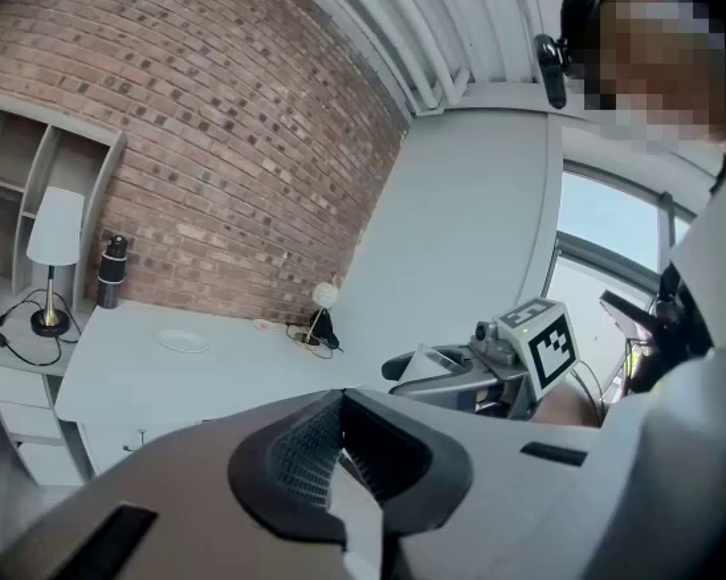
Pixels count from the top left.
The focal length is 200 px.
In this image, the depth of pixel (504,297) is roughly 989 mm.
In this image, the depth of pixel (367,240) is roughly 1445 mm.
In this image, the depth of the dish seen at (183,342) is roughly 508 mm.
In this image, the depth of pixel (192,419) is roughly 307 mm.
